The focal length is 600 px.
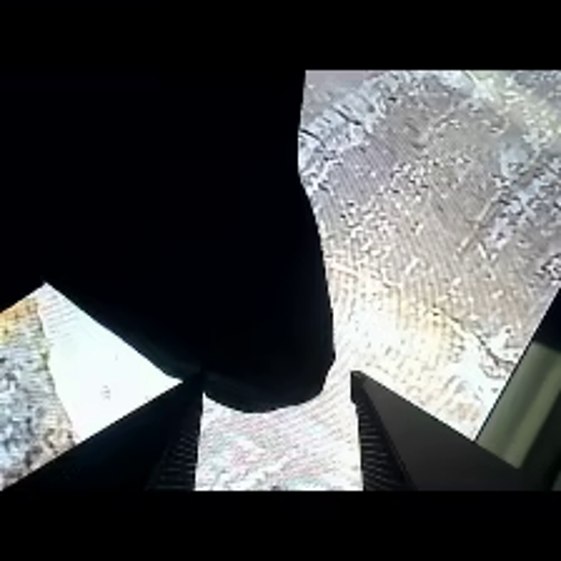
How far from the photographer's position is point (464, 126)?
232 mm

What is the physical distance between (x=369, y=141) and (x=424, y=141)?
2.1 cm

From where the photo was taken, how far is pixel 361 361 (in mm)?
204

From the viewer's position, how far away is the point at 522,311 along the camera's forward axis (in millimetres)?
212

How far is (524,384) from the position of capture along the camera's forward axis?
0.206 meters

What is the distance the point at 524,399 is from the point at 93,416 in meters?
0.144

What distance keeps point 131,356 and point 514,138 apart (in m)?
0.165

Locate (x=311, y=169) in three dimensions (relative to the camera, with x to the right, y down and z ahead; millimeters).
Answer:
(19, -45, 224)

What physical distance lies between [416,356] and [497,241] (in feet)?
0.177

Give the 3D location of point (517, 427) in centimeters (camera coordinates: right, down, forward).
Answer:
(8.6, 4.6, 20.1)

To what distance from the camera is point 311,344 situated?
0.205 meters

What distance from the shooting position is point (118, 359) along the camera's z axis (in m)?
0.201

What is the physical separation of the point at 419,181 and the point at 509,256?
0.043 meters

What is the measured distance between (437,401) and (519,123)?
0.115 m

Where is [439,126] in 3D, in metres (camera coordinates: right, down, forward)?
(0.069, -0.063, 0.232)

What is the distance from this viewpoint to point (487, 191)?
0.738ft

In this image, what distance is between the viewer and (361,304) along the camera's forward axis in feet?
0.690

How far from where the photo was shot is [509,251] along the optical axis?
0.219 metres
